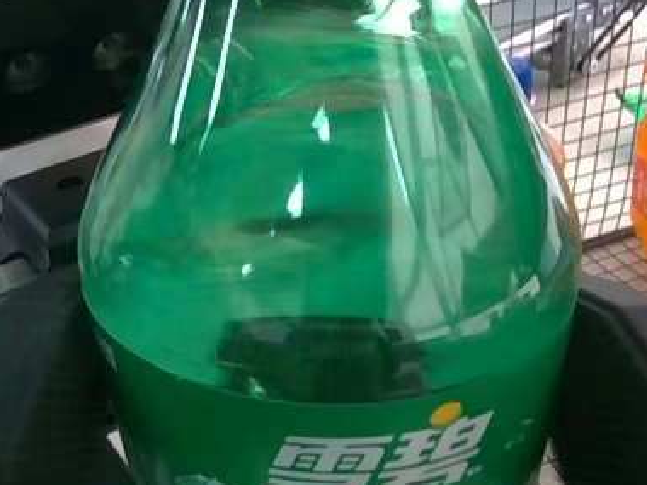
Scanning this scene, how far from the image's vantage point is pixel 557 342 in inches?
2.82

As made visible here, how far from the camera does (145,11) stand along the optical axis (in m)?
0.123

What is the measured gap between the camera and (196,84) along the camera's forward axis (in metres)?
0.070

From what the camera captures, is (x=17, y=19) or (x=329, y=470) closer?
(x=329, y=470)

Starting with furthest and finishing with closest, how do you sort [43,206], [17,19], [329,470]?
[43,206] → [17,19] → [329,470]

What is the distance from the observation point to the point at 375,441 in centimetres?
6.4

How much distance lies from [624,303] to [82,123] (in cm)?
9.9

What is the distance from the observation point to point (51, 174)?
13.5 cm

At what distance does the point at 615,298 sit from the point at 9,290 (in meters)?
0.111

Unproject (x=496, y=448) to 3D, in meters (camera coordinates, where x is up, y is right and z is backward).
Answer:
(-0.021, 0.018, -0.071)

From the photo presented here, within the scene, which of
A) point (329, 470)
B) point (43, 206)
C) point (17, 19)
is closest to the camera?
point (329, 470)

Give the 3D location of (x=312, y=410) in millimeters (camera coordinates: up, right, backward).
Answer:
(-16, -1, -63)

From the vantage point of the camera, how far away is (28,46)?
110mm

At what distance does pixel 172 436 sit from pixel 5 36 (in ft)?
0.246

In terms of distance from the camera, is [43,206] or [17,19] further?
[43,206]

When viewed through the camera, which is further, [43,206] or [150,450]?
[43,206]

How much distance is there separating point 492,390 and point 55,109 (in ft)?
0.312

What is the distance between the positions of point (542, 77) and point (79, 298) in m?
0.669

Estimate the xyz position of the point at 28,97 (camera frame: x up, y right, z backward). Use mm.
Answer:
(26, -53, -117)

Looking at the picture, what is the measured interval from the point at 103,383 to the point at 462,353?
0.140ft

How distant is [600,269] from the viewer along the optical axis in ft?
1.385

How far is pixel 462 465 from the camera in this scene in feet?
0.228

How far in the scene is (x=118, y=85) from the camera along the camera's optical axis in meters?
0.128
